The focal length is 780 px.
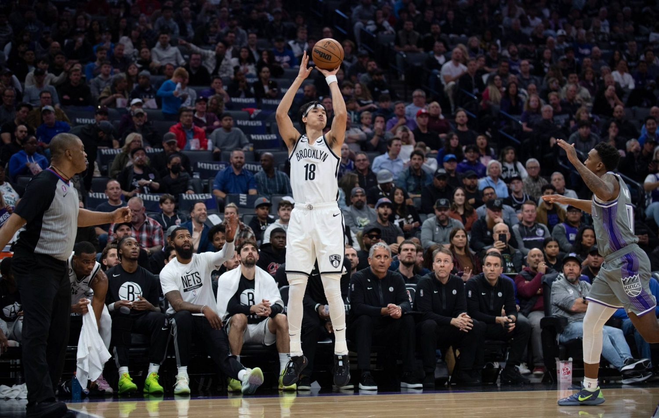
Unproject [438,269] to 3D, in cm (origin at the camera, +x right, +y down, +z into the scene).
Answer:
(124, 70, 894)

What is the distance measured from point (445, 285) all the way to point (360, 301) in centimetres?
108

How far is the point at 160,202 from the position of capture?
10.8m

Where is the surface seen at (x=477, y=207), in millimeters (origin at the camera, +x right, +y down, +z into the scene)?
(2361, -25, 12492)

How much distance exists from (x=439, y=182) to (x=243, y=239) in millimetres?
4078

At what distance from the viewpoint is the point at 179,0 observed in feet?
59.3

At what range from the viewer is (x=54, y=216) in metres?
5.53

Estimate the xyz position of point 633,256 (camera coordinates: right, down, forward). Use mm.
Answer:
(2432, 382, 6262)

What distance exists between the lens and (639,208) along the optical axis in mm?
13766

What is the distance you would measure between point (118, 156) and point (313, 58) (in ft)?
20.5

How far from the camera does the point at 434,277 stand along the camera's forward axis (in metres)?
9.05

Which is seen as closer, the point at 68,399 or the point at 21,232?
the point at 21,232

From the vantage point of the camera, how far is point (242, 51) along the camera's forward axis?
15867 mm

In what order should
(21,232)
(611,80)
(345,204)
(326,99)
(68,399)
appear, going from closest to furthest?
(21,232) < (68,399) < (345,204) < (326,99) < (611,80)

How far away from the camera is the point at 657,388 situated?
25.3ft

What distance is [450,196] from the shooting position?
41.1 feet

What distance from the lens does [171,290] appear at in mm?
8250

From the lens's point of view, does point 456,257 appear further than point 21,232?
Yes

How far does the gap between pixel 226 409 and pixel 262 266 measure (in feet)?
12.3

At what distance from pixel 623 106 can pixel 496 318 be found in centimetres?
1007

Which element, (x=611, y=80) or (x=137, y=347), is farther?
(x=611, y=80)

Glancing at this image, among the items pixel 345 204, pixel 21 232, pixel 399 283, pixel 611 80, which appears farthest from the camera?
pixel 611 80

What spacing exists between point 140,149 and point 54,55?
4.14 meters
